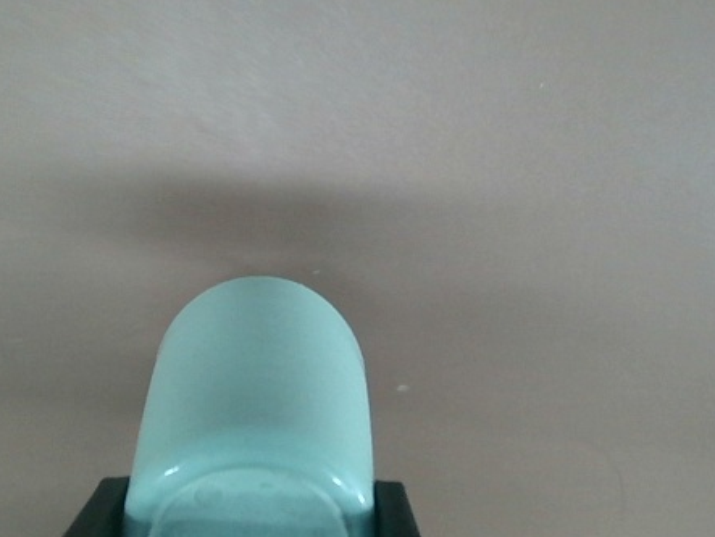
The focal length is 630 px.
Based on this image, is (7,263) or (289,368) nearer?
(289,368)

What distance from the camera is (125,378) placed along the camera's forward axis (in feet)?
0.98

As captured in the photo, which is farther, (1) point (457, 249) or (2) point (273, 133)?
(1) point (457, 249)

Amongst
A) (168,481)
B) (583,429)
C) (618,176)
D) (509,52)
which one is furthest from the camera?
(583,429)

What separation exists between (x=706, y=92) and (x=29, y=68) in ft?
1.04

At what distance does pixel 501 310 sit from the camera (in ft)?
1.06

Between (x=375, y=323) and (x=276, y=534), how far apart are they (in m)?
0.19

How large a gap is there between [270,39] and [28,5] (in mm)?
106

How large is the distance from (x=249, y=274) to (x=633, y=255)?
194mm

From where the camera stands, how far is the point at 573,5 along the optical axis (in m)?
0.30

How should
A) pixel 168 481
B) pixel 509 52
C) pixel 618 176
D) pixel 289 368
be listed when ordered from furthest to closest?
pixel 618 176 → pixel 509 52 → pixel 289 368 → pixel 168 481

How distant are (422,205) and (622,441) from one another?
174mm

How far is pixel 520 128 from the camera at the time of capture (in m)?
0.31

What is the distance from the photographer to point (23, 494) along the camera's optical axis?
302 millimetres

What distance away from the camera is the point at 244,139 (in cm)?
28.6

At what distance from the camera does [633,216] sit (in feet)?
1.07

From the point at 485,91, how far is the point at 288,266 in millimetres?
124

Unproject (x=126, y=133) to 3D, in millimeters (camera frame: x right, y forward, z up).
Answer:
(-105, 277, 62)

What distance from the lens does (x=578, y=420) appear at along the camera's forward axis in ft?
1.13

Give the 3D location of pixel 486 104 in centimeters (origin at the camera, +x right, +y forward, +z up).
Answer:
(6.0, 30.1, 7.7)

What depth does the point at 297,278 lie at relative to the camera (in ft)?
0.99

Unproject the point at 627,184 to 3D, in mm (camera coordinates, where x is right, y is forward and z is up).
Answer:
(132, 321, 41)

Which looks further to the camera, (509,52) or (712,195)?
(712,195)
